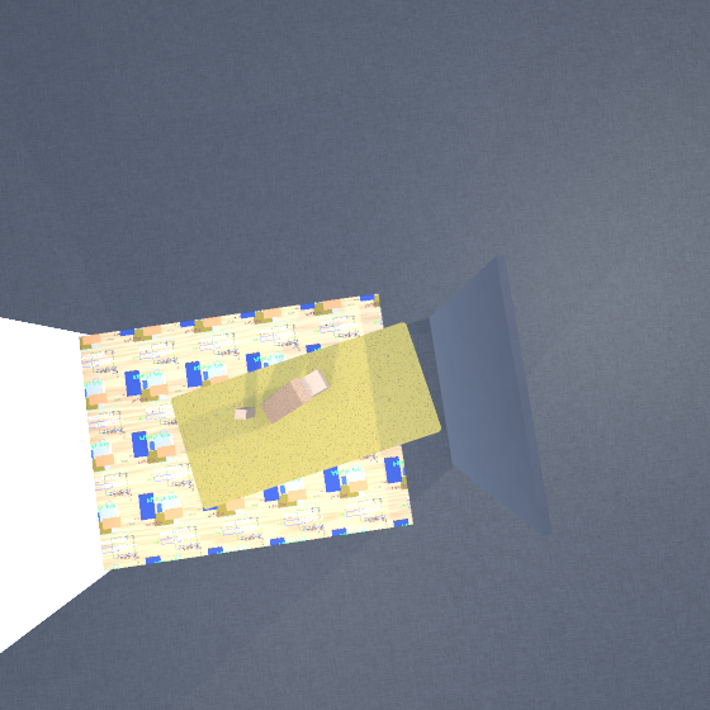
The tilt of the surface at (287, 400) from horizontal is 55°.
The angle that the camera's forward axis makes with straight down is 4°.
